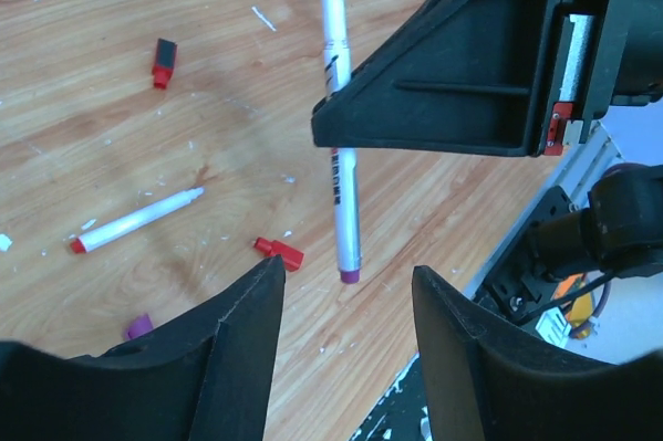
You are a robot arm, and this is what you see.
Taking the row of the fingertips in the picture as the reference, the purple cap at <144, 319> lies below it.
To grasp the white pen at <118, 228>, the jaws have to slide left.
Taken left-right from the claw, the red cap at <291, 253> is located 1.6 in left.
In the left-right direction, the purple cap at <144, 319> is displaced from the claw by 4.5 in left.
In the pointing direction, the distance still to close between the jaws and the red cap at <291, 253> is 3.5 in.
